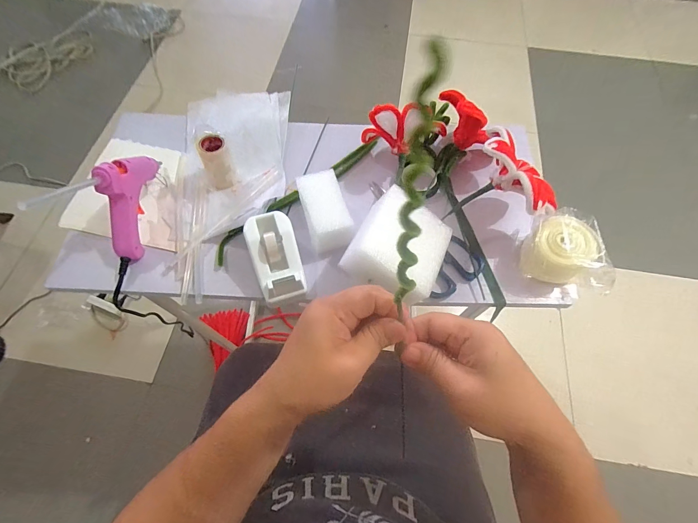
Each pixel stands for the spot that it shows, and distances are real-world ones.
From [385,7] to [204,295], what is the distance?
1.85 metres

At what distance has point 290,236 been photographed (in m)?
0.38

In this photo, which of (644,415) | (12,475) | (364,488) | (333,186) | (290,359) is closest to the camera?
(290,359)

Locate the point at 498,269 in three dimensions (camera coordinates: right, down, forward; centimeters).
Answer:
(17.9, 0.9, 39.9)

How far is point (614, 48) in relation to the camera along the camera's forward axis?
175.9 cm

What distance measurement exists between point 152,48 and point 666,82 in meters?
2.27

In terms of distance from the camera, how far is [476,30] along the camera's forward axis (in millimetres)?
1571

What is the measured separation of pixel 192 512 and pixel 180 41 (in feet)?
6.39

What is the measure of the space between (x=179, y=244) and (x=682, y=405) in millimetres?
1373

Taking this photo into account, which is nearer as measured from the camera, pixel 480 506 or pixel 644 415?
pixel 480 506

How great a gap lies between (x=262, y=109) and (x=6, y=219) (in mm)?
1210

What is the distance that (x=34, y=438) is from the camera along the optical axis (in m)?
0.93

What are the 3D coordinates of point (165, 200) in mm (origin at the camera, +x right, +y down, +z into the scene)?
(-237, -79, 433)

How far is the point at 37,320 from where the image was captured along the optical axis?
98.2cm

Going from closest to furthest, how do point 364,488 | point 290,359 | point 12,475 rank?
point 290,359 → point 364,488 → point 12,475

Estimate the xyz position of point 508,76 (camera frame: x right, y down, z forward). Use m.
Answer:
(0.740, -0.857, 1.551)

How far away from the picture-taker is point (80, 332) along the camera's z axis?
1.02 m

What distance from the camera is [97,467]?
2.965ft

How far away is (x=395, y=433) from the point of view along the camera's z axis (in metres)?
0.48

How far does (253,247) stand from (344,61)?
1.53m

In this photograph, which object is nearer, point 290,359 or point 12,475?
point 290,359

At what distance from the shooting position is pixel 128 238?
0.38 meters

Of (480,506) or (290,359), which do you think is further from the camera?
(480,506)
